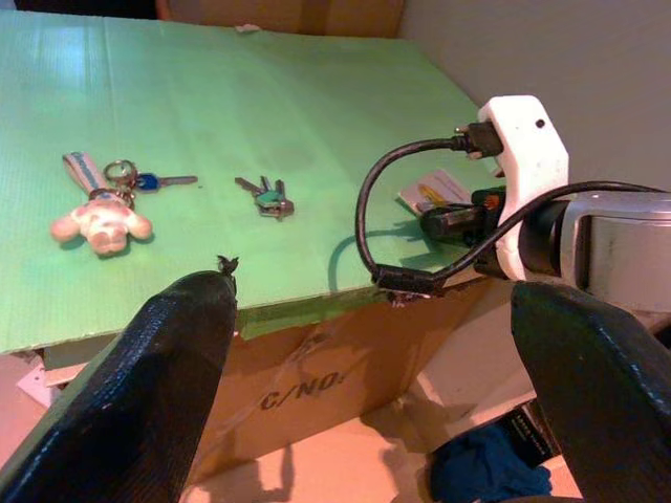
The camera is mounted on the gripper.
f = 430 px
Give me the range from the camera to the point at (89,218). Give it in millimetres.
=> That's 249 mm.
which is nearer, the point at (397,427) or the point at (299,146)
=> It's the point at (299,146).
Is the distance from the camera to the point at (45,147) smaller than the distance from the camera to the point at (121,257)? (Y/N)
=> N.
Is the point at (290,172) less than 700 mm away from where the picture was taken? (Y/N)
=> Y.
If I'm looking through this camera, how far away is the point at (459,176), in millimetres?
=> Approximately 421 mm.
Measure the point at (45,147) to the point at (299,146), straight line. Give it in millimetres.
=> ~201 mm
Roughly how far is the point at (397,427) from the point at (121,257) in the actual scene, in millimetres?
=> Approximately 735 mm.
